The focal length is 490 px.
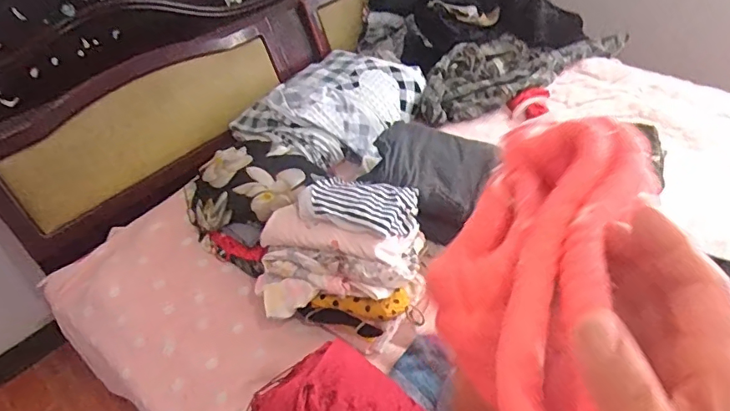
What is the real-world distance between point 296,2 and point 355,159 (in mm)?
640

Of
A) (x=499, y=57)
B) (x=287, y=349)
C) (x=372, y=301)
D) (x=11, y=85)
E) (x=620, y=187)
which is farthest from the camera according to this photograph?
(x=499, y=57)

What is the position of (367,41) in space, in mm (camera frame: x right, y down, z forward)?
(10, -547, 1645)

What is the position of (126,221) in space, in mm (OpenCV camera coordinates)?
(-638, 44, 1320)

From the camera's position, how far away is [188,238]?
1.169m

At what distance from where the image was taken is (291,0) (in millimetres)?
1598

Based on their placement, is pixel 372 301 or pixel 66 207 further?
pixel 66 207

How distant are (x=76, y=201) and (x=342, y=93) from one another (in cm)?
73.2

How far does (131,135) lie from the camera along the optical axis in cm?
124.9

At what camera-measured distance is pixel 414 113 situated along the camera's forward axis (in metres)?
1.381

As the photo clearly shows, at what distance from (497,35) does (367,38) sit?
0.448m

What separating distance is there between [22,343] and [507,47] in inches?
69.90

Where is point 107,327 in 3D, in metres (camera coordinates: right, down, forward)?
(-0.543, 0.256, 1.040)

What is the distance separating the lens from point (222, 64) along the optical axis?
1.420m

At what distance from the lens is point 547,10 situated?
164.9cm

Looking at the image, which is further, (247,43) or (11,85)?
(247,43)

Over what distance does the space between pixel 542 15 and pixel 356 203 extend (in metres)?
1.124

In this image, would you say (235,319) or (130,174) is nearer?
(235,319)

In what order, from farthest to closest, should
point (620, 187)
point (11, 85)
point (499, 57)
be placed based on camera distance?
point (499, 57) > point (11, 85) > point (620, 187)

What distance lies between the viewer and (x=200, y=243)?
114.8cm

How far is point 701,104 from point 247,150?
1.388m

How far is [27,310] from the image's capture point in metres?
1.383

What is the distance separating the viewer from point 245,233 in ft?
3.552
